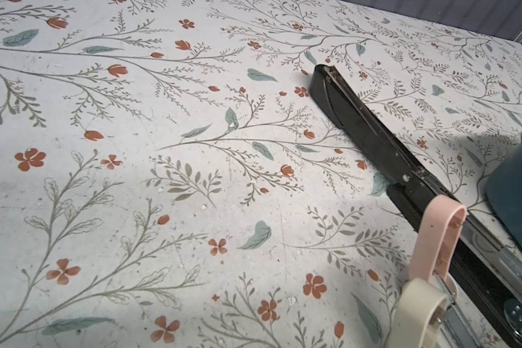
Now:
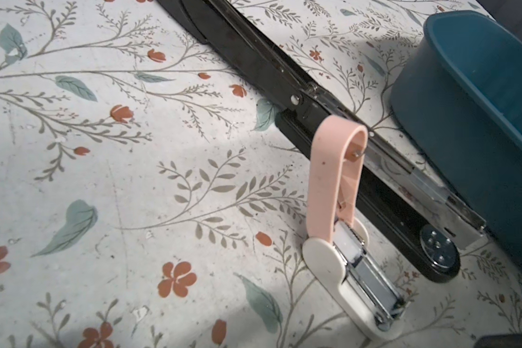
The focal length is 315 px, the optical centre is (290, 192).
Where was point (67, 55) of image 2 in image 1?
[259, 129]
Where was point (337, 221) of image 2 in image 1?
[434, 273]
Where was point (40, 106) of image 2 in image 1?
[244, 159]
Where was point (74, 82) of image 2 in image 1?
[261, 146]
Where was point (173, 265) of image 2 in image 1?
[313, 276]
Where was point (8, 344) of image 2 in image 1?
[224, 295]
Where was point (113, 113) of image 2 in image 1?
[282, 169]
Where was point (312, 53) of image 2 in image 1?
[419, 142]
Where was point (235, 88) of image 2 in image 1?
[359, 162]
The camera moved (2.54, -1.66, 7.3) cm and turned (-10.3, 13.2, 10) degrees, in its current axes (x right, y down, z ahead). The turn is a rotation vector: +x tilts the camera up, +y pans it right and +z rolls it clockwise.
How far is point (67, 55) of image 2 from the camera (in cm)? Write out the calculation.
In image 1: (259, 129)
Lens distortion: small, but non-square pixels can throw off triangulation
Depth by eye ~ 18.0 cm
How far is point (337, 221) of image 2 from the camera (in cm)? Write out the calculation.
In image 1: (434, 273)
Lens distortion: small, but non-square pixels can throw off triangulation
Depth by eye ~ 16.9 cm
